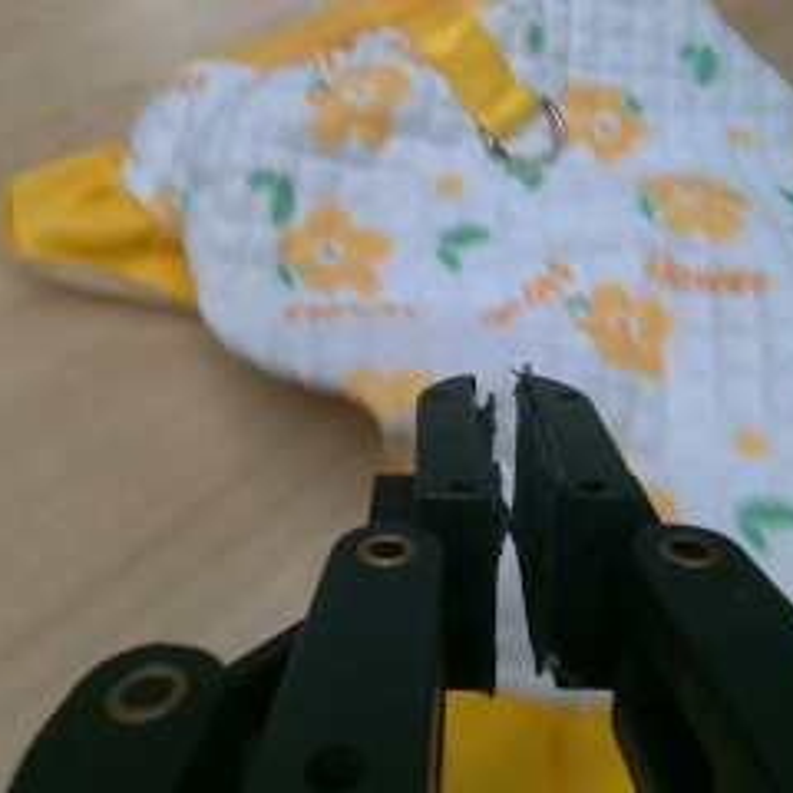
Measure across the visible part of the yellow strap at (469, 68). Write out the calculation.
True size ~ 1.8 cm
Edge pixels: (450, 84), (497, 47)
Size in the image = sqrt((497 - 450)**2 + (84 - 47)**2) = 60 px
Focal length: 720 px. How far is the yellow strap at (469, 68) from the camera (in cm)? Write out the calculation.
Distance = focal length * true size / size in the image = 720 * 1.8 / 60 = 21.6 cm
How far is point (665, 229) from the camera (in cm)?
18.5
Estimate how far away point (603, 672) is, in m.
0.08
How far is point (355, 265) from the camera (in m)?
0.18
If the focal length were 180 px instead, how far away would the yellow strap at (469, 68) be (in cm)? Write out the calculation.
Distance = focal length * true size / size in the image = 180 * 1.8 / 60 = 5.4 cm
